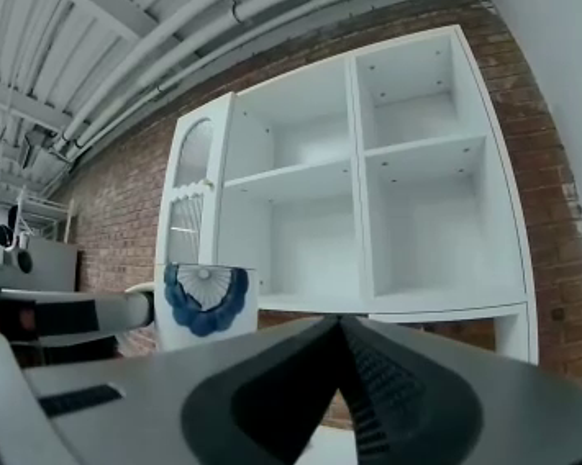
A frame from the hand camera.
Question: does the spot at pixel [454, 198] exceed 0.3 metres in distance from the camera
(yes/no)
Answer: yes

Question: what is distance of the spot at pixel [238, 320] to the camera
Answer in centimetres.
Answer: 16.0 centimetres

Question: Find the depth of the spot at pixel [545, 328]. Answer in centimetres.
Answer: 45.6 centimetres

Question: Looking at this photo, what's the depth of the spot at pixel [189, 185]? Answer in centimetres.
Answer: 77.7 centimetres

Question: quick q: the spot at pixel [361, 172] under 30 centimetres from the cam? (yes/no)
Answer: no

